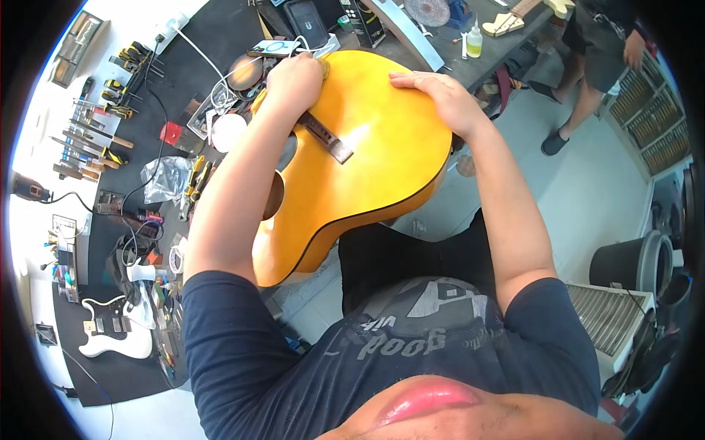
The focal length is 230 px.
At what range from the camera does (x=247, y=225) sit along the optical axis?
271 mm

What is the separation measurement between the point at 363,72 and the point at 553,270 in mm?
469

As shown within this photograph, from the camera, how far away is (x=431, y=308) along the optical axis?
1.043ft

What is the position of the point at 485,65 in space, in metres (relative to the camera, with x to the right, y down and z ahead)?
(0.316, -0.373, 0.386)

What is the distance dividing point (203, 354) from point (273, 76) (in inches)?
15.44

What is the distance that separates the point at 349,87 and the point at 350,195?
0.198 metres

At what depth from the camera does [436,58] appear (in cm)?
38.4

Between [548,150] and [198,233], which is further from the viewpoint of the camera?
[548,150]

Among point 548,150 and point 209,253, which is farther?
point 548,150

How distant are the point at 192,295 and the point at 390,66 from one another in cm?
45.2

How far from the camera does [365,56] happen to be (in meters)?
0.347

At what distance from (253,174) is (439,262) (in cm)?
48.0

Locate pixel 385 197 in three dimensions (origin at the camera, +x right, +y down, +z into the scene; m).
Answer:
(0.040, -0.030, 0.313)

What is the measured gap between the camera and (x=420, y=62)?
396mm

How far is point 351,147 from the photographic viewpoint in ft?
1.091

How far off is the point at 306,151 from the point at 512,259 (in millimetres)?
368

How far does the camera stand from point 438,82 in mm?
240

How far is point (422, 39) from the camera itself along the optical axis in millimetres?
363

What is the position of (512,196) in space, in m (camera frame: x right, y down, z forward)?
(0.214, -0.031, 0.253)

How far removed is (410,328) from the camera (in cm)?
27.1
